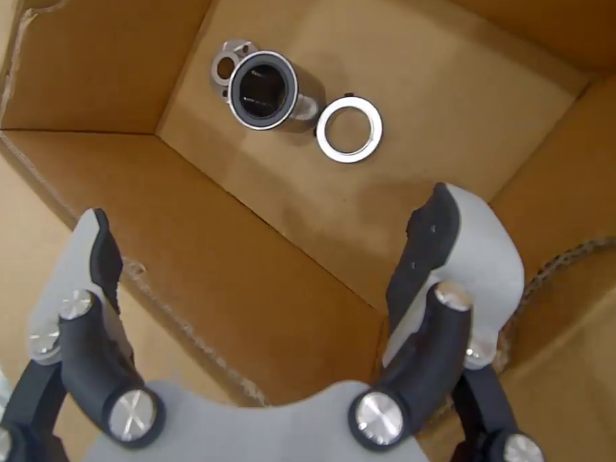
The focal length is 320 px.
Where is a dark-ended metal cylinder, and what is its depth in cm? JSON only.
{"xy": [269, 92], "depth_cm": 23.1}
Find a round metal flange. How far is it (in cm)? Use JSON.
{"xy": [348, 102], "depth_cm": 24.8}
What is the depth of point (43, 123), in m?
0.24
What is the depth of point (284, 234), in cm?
29.7
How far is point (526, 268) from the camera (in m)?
0.13
